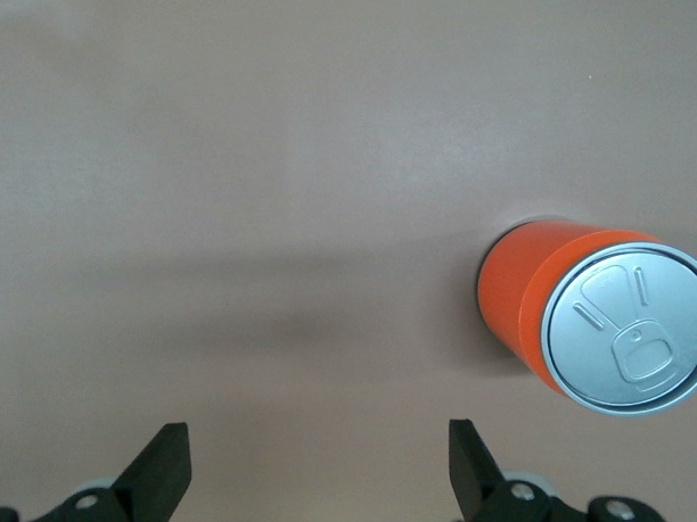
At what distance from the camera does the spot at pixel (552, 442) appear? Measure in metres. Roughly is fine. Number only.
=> 0.64
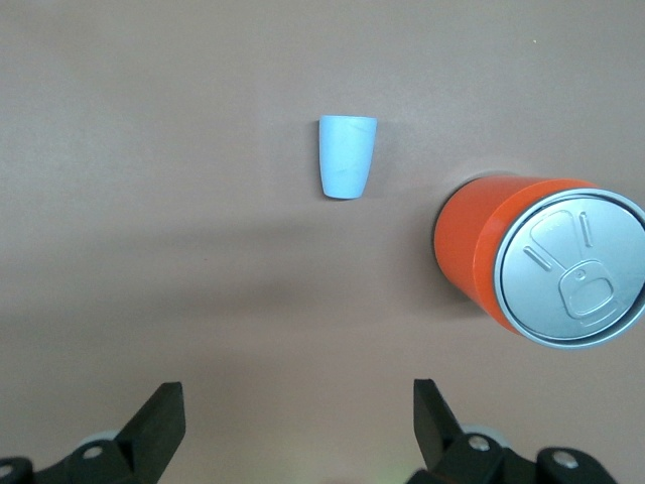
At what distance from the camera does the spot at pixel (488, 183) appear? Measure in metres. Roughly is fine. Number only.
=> 0.50
